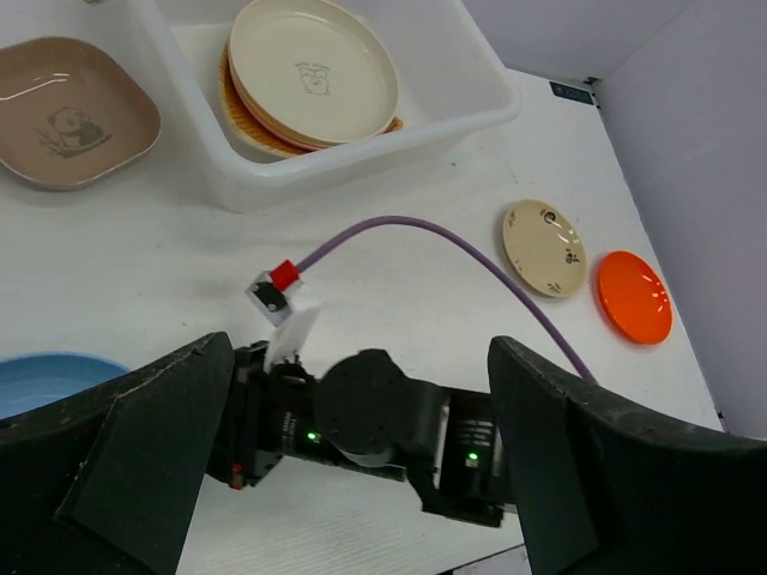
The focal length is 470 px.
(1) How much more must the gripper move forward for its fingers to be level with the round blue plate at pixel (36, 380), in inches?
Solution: 4 inches
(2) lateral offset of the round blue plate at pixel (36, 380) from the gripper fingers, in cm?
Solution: left 26 centimeters
